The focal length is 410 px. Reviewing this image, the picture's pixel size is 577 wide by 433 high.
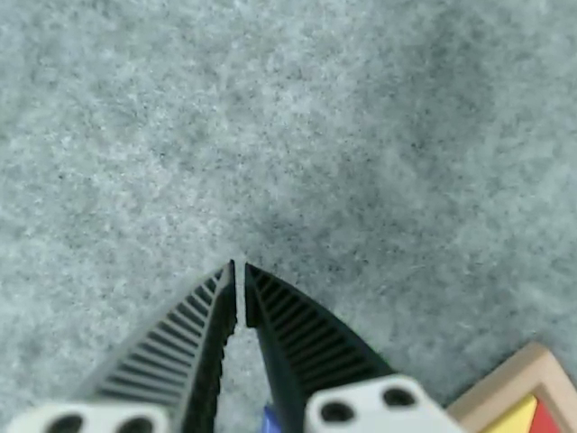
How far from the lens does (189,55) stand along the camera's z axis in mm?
130

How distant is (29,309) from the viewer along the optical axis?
136mm

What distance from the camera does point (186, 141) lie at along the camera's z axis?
0.134 meters

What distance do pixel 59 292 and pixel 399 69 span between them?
137 mm

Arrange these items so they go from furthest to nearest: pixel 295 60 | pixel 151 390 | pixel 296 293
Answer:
pixel 295 60, pixel 296 293, pixel 151 390

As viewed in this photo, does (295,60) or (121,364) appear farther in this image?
(295,60)

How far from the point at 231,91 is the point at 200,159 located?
0.080ft

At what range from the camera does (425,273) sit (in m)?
0.152

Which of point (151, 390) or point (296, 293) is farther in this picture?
point (296, 293)

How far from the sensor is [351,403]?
7.2 centimetres

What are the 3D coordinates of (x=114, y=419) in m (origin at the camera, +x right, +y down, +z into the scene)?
(-0.029, 0.033, 0.068)

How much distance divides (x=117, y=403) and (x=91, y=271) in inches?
2.96

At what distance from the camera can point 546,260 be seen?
15.8 centimetres

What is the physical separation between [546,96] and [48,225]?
7.02 inches

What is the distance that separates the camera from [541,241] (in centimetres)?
15.7

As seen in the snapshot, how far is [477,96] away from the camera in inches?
5.67

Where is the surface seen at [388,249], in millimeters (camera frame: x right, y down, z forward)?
(37, 11, 149)

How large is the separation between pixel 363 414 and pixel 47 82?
5.05 inches

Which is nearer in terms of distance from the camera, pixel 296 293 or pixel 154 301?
pixel 296 293

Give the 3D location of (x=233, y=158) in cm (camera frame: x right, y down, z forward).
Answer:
(-1.8, -2.0, 13.7)

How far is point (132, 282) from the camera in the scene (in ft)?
0.457

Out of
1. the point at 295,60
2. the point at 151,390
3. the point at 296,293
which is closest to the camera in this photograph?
the point at 151,390

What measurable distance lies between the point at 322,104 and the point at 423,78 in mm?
36
